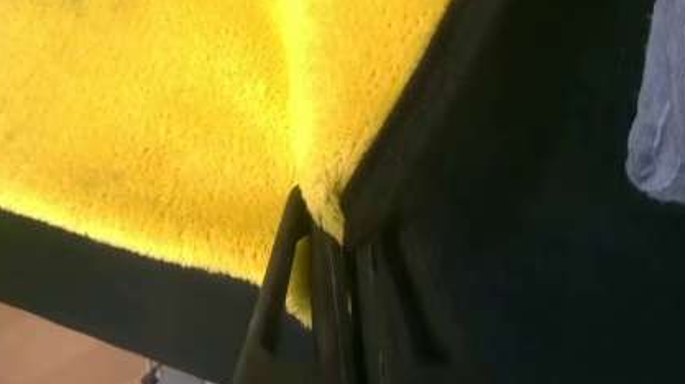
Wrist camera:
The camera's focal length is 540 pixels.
Query: Tell me the distance from the camera to pixel (214,284). Report lengths in inches. Roughly is fine.
Result: I'd estimate 10 inches.
Query: distance pixel (552,291) and pixel (214,284)
Report lengths in inches. Roughly is fine.
Result: Around 6 inches.
Query: What's the z-distance of pixel (541,125) from the camera in inches? Roughly is fine.
Result: 8 inches or so.
Query: What distance is there between pixel (541,125) and pixel (603,296) in inches? Roughly is fine.
Result: Somewhere around 3 inches.
Query: Checking: how far is pixel (648,150) from my camera right now in inches? Roughly is fine.
Result: The depth is 7 inches.
Query: Pixel (603,296) — depth in inches? Roughly is fine.
Result: It's roughly 8 inches from the lens.
